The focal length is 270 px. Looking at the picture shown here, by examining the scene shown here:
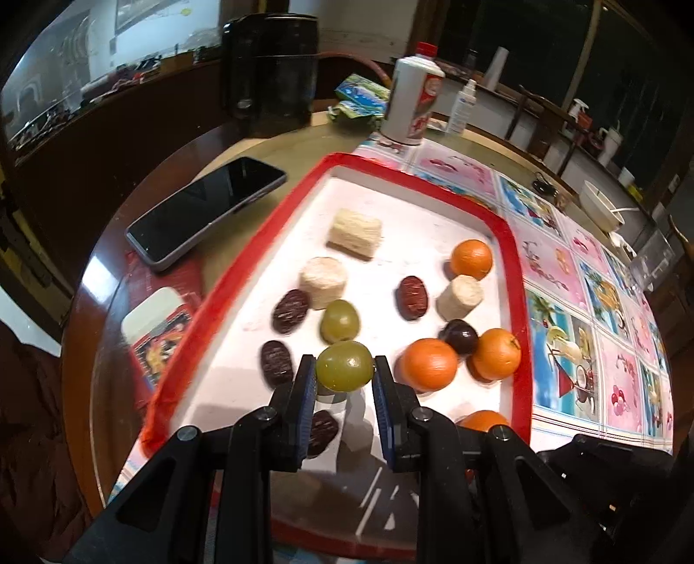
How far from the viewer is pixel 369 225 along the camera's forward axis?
0.188 m

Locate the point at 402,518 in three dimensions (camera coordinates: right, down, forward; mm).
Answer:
(33, 125, 107)

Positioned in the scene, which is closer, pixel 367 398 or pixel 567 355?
pixel 367 398

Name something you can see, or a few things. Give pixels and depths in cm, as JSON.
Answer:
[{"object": "tray", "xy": [514, 269], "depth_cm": 20.8}, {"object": "oranges", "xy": [472, 259], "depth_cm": 18.7}, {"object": "green grape", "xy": [345, 365], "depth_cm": 10.9}]

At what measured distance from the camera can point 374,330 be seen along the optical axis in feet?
0.566

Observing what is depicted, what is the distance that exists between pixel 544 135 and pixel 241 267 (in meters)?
1.550

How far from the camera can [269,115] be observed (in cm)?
37.5

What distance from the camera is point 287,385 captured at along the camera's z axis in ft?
0.317

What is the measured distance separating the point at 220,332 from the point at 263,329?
27 millimetres

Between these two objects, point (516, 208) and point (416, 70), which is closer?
point (416, 70)

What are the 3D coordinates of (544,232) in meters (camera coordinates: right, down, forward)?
(0.302, -0.091, 0.314)

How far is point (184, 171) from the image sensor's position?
31.8 cm

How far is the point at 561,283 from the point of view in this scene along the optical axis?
0.251 metres

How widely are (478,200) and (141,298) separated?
15.48 inches

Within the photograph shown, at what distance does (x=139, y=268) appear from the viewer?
7.05 inches

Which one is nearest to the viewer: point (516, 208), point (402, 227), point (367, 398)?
point (367, 398)

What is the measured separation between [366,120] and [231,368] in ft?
1.461

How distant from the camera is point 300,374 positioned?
0.336 feet
